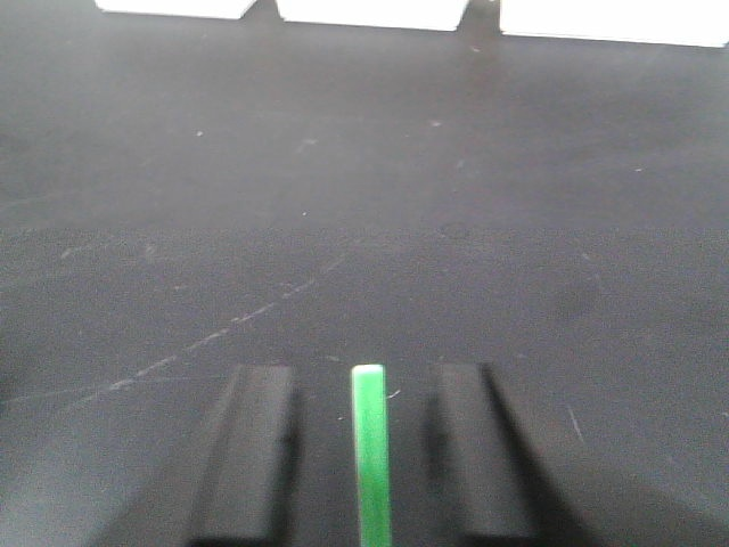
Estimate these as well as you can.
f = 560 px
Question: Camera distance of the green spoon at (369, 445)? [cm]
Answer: Estimated at 11.9 cm.

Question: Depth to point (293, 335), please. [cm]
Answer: 22.9 cm or so.

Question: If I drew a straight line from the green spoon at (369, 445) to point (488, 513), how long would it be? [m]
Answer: approx 0.050 m

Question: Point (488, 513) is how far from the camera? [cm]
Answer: Close to 7.2 cm.

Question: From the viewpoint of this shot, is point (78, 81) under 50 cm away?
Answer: Yes

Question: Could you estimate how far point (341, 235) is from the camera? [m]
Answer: 0.264 m, roughly.

